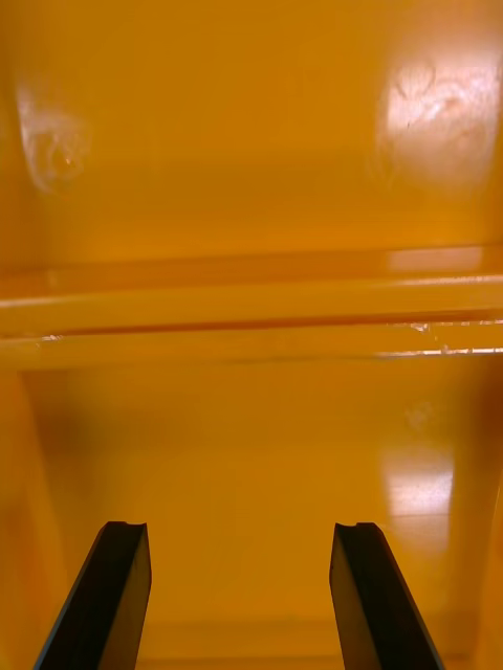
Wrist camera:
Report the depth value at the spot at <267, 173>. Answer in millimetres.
216 millimeters
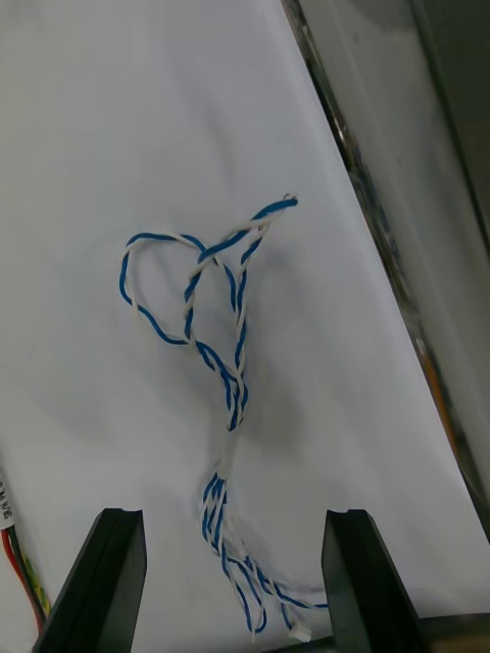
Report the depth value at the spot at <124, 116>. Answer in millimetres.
92 millimeters
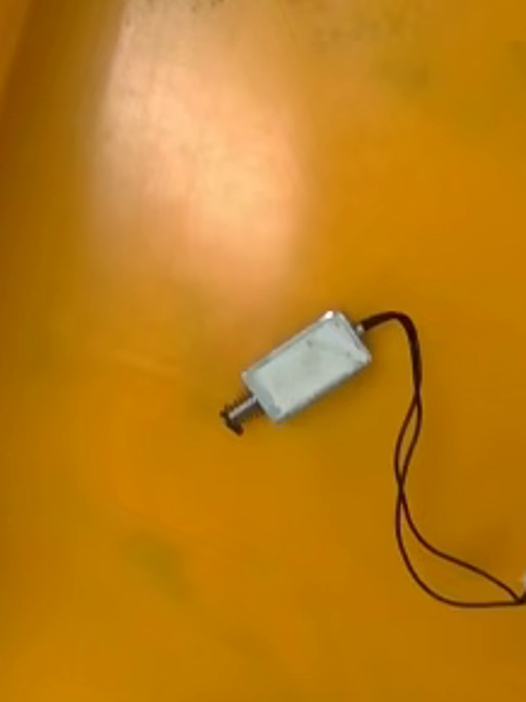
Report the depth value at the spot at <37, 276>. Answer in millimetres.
181 millimeters
